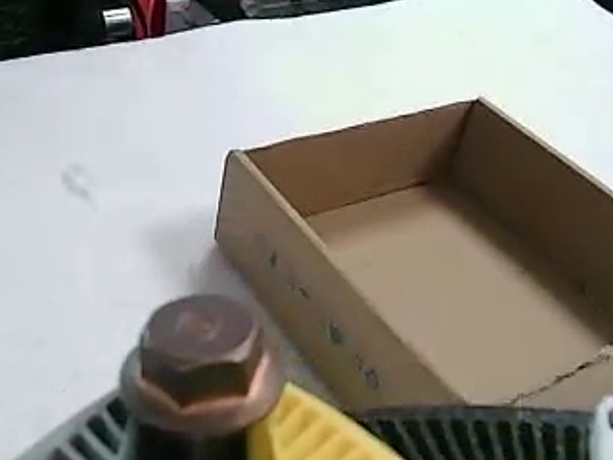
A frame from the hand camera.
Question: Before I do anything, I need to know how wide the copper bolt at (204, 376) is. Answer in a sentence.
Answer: Edge to edge, the copper bolt at (204, 376) spans 2.1 cm.

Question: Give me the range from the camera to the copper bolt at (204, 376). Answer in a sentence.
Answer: The range from the camera to the copper bolt at (204, 376) is 11.4 cm.

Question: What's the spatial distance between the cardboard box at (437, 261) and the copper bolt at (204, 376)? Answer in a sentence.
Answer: distance from the cardboard box at (437, 261) to the copper bolt at (204, 376) is roughly 42.6 cm

